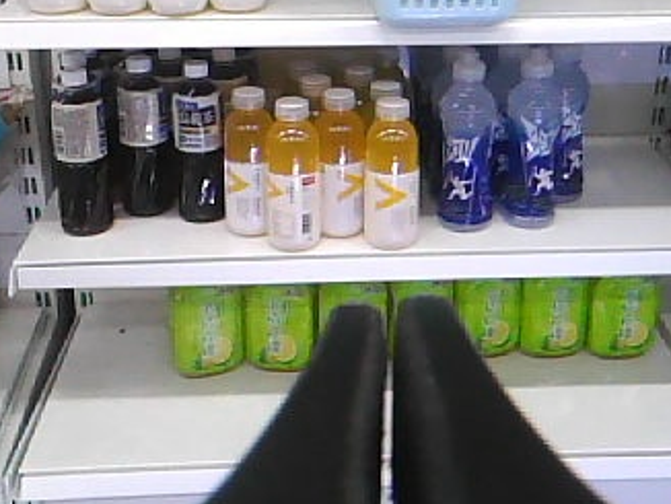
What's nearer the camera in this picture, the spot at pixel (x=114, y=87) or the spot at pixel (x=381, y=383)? spot at pixel (x=381, y=383)
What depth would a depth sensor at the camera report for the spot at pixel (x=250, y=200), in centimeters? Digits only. 117.0
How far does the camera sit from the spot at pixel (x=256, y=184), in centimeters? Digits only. 115.8
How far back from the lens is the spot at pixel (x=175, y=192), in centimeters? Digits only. 123.8
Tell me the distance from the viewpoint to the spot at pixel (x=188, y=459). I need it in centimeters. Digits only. 131.8
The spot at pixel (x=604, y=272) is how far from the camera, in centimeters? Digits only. 116.4
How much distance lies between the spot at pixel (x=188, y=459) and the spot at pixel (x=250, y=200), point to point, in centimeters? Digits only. 35.5
